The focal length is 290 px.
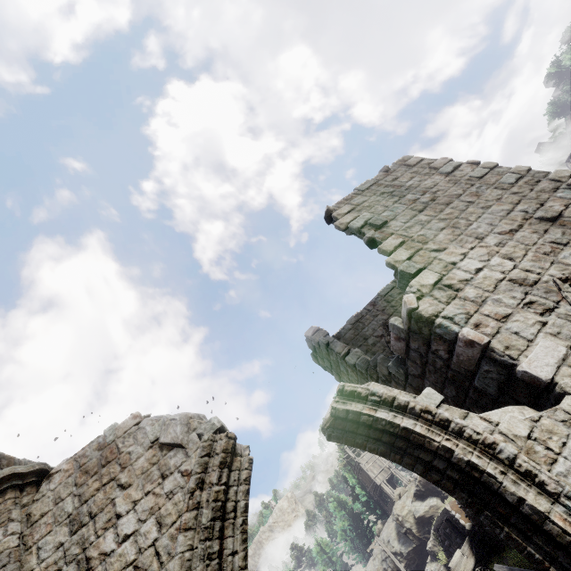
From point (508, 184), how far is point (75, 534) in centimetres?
1104

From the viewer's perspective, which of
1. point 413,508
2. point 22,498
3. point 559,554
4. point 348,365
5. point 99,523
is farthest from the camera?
point 413,508

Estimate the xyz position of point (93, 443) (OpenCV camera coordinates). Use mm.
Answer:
(-3270, 2693, 4855)

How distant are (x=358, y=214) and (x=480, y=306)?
410 centimetres

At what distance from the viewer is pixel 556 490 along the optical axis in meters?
2.95

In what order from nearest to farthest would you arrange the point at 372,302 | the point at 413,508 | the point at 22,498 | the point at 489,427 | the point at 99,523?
the point at 489,427 < the point at 99,523 < the point at 22,498 < the point at 372,302 < the point at 413,508

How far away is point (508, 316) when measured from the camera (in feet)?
15.4

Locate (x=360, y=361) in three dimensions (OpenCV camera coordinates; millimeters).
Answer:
(2230, 2256, 8445)

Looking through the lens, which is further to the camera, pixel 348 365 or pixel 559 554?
pixel 348 365

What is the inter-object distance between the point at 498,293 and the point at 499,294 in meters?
0.02

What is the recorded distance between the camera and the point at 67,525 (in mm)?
4027

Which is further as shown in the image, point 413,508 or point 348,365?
point 413,508

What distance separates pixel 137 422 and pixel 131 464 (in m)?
0.67

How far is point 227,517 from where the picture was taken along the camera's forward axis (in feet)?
12.2

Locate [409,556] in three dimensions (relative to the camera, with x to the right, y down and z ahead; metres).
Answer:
(12.07, 26.26, 27.69)

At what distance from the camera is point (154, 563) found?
348 centimetres

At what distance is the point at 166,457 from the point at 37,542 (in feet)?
6.21

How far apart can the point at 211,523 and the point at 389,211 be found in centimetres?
754

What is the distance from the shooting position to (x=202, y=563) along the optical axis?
3.28m

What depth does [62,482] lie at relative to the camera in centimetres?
449

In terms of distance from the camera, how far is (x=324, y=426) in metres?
4.29

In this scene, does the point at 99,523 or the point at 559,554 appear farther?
the point at 99,523

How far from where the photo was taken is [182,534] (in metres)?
3.41
